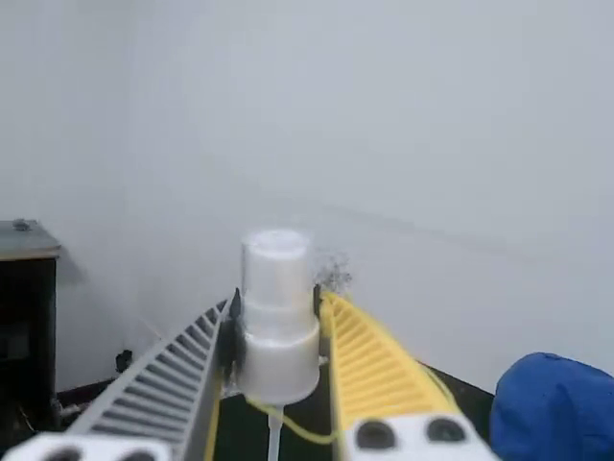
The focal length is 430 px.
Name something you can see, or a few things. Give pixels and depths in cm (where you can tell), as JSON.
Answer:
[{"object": "thin dip tube", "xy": [275, 437]}, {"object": "pale wall", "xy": [432, 144], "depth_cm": 57.4}]

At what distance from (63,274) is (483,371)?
3.453 ft

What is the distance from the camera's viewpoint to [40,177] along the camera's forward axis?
1.078 meters

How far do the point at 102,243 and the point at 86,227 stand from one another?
0.058 m

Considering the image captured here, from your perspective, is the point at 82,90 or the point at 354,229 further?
the point at 82,90

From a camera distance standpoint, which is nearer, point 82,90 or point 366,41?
point 366,41

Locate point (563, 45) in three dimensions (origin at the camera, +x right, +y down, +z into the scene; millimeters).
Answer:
(274, -196, 461)

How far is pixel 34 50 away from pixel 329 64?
0.757m

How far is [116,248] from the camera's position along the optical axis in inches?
47.13

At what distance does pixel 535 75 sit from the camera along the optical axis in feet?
1.581

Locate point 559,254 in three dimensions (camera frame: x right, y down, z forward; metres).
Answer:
(0.280, 0.027, 0.480)

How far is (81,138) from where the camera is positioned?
109.8 centimetres

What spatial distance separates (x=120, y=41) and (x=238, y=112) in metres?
0.473

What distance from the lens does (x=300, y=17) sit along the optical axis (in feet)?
2.351

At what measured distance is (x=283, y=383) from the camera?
121 millimetres

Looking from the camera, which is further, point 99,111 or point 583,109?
point 99,111

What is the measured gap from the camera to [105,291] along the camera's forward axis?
3.959 feet

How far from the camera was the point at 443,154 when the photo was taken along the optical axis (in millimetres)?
564
